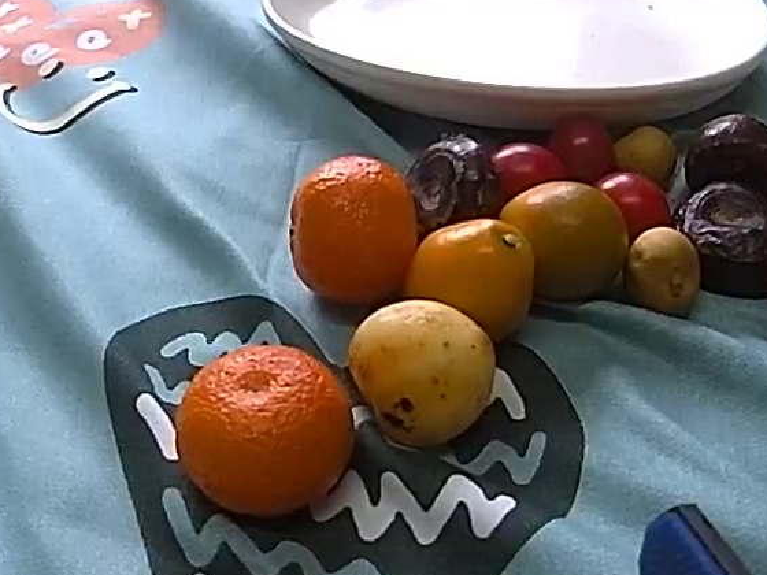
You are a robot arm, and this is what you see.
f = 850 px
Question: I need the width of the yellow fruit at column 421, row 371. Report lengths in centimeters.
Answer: About 3.6 centimeters

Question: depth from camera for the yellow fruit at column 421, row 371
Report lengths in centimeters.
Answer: About 21.1 centimeters

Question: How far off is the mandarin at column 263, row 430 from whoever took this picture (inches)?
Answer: About 7.8 inches

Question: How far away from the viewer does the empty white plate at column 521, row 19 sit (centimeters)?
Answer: About 42.5 centimeters

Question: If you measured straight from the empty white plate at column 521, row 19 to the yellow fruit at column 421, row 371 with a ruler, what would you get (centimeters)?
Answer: About 28.1 centimeters

